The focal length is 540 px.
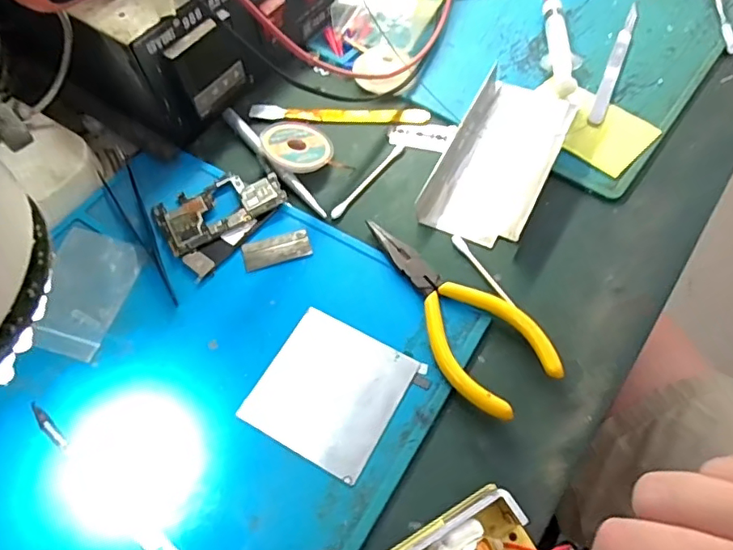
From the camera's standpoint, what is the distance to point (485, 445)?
0.252m

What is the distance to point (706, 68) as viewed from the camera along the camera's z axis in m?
0.362

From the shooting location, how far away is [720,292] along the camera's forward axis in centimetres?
108.7

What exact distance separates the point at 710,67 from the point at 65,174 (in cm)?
42.3

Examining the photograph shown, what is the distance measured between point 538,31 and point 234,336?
0.305 metres

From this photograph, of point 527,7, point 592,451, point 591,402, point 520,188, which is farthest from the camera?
point 592,451

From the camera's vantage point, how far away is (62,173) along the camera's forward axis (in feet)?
1.065

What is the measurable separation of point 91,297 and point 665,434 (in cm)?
46.6

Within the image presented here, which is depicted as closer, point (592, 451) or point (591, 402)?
point (591, 402)

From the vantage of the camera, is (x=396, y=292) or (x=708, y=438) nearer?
(x=396, y=292)

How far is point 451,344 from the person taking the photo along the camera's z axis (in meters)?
0.275

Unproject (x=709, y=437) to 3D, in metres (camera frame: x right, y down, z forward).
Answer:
(0.277, 0.131, 0.435)

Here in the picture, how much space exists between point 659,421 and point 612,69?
31.0 centimetres

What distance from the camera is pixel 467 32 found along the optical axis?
0.399m

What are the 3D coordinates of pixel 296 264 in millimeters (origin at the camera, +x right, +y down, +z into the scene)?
(-40, -6, 304)

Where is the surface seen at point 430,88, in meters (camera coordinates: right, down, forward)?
(0.044, -0.129, 0.371)

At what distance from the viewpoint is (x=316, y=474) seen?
0.248 m

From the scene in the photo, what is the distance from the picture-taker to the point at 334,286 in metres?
0.298

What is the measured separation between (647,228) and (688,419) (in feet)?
0.809

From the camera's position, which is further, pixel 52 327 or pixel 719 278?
pixel 719 278

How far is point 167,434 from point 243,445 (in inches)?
1.53

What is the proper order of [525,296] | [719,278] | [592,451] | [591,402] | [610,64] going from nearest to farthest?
[591,402] → [525,296] → [610,64] → [592,451] → [719,278]

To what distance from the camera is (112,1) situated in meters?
0.298
